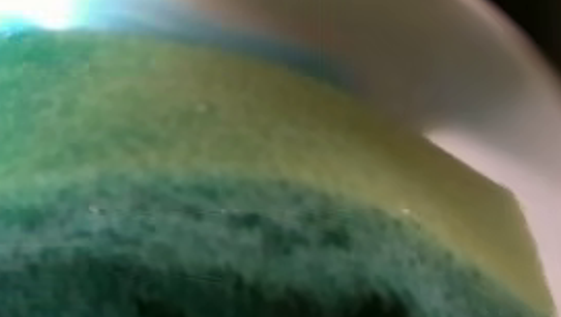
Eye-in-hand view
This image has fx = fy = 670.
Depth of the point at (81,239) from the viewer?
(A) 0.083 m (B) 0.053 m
A
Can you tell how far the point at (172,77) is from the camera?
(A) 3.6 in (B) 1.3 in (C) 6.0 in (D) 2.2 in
A
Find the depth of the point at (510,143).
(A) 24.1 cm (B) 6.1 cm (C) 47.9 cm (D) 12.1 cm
D
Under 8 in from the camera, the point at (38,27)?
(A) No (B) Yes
B
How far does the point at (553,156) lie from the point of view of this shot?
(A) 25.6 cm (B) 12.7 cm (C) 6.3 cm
B
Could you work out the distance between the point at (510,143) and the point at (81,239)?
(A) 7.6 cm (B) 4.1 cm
A
